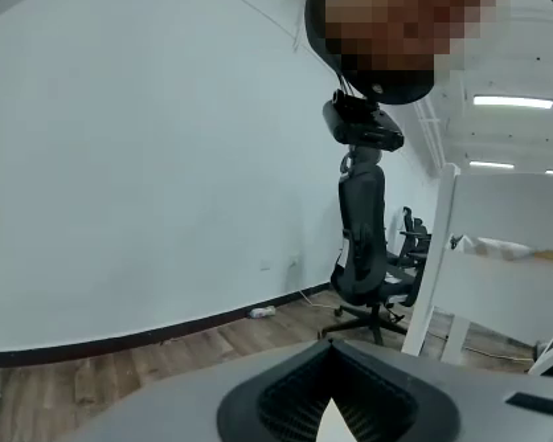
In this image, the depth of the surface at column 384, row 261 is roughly 78 cm.
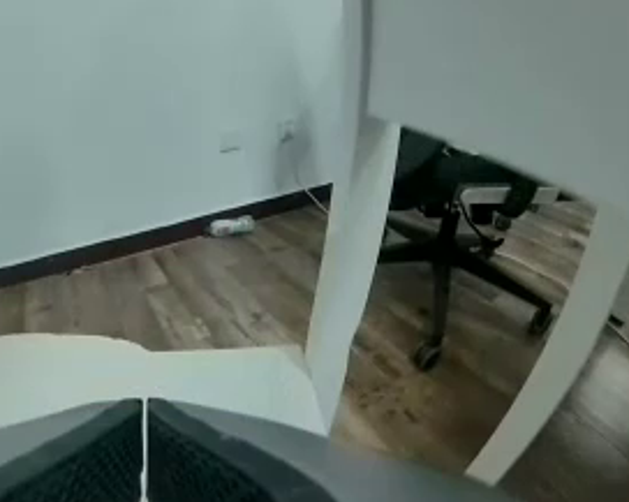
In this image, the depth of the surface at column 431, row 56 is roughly 12 cm.
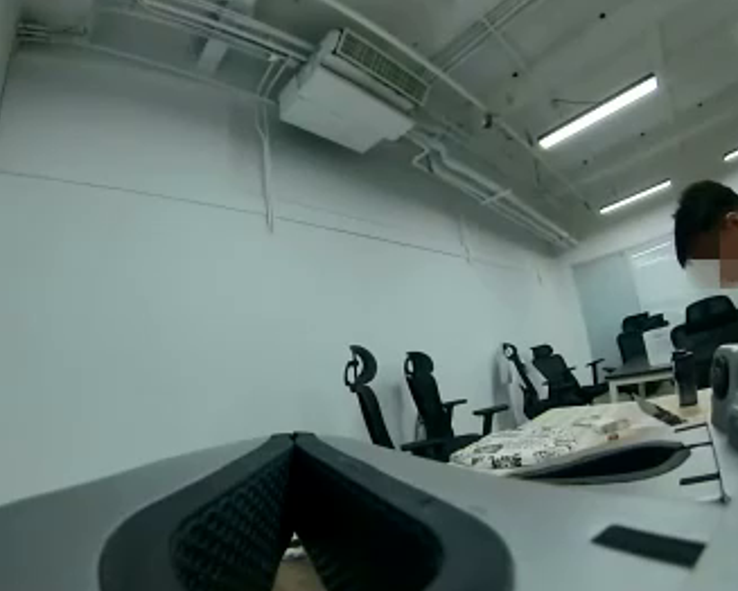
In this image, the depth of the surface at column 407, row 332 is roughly 269 cm.
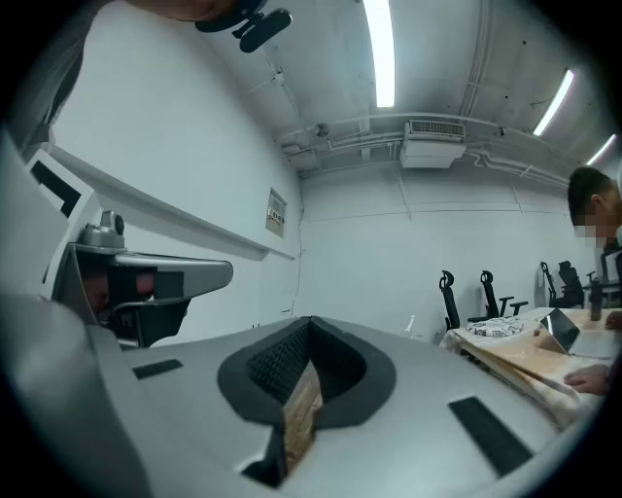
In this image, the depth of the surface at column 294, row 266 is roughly 219 cm.
